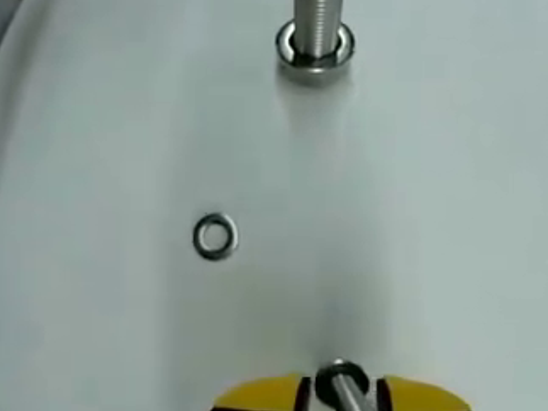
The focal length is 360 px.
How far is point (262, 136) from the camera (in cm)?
15.3
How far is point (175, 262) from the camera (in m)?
0.14
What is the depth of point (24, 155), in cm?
14.4
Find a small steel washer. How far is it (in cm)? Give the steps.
Position in the image: (223, 221)
Endpoints: (216, 213), (216, 260)
Size in pixels = 260 - 213 = 47 px
Physical size ≈ 2.0 cm
Depth = focal length * physical size / size in pixels = 360 * 2.0 / 47 = 15.3 cm
